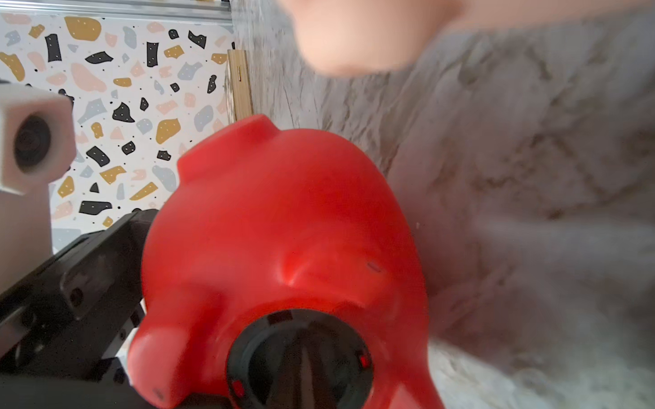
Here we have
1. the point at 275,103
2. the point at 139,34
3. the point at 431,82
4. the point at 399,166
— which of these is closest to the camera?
the point at 431,82

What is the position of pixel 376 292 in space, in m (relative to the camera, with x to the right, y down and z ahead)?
(0.013, 0.023, 0.088)

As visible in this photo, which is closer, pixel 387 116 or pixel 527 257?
pixel 527 257

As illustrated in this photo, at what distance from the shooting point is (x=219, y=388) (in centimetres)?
9.1

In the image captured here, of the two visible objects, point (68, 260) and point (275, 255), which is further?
point (68, 260)

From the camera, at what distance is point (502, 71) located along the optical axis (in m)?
0.093

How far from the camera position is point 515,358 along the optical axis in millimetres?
102

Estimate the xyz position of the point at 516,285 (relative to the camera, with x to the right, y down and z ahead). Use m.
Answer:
(0.056, 0.022, 0.098)

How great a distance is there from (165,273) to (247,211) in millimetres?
33

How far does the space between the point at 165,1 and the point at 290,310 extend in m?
0.757

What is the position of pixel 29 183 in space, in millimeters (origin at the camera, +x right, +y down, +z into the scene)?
(-104, -7, 96)

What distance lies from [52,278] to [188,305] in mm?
81

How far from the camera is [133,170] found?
2.012 ft

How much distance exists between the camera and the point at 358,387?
0.307 feet

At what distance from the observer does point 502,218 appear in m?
0.099

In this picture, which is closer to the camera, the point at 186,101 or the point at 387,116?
the point at 387,116

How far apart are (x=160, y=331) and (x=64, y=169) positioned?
80 millimetres

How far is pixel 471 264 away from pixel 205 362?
93 millimetres

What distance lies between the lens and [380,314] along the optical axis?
9.0 cm

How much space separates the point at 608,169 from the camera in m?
0.074

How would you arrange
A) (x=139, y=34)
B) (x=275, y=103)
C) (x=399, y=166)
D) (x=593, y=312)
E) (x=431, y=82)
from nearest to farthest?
(x=593, y=312) → (x=431, y=82) → (x=399, y=166) → (x=275, y=103) → (x=139, y=34)

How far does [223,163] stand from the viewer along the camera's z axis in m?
0.102

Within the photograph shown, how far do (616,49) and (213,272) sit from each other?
11.0cm
